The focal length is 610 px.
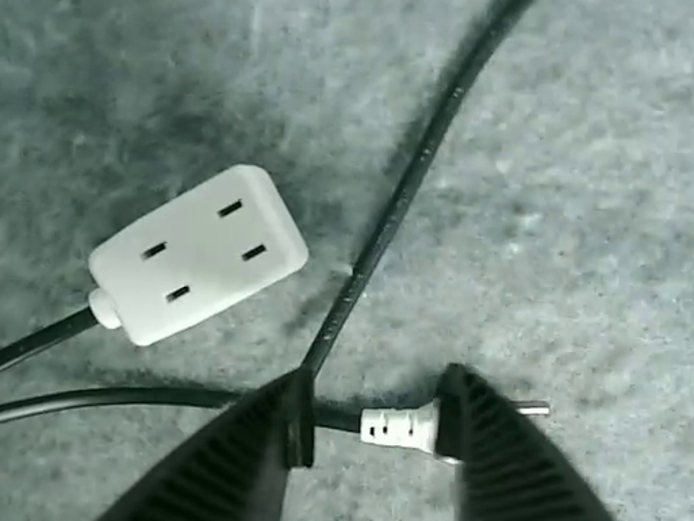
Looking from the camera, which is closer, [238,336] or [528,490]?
[528,490]

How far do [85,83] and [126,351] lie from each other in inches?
2.96

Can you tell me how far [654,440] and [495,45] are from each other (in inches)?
4.69

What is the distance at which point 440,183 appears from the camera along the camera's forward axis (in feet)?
0.548

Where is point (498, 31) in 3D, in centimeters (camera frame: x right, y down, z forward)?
(4.0, -6.0, 16.1)

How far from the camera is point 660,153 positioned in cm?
16.5

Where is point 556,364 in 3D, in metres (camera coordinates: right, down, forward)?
(0.059, 0.029, 0.171)

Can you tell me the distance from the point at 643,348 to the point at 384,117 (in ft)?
0.316

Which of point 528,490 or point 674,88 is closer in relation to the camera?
point 528,490

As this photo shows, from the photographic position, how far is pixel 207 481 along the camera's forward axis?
93mm

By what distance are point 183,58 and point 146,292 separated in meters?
0.065

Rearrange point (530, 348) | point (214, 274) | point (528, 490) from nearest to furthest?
point (528, 490), point (214, 274), point (530, 348)

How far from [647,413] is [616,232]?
53 millimetres

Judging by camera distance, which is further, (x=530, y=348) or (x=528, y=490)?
(x=530, y=348)

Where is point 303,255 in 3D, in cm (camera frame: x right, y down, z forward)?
(-1.1, -0.1, 15.2)

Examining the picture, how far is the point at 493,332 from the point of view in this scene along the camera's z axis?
171 millimetres

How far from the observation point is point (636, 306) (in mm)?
167

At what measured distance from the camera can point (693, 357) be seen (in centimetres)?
16.8

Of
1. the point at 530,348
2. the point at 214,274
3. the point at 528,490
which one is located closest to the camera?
the point at 528,490

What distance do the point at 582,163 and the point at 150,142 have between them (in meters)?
0.118

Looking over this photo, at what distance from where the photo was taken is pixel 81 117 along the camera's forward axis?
169mm

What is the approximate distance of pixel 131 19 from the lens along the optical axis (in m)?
0.167

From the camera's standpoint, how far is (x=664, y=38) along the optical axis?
0.163 m
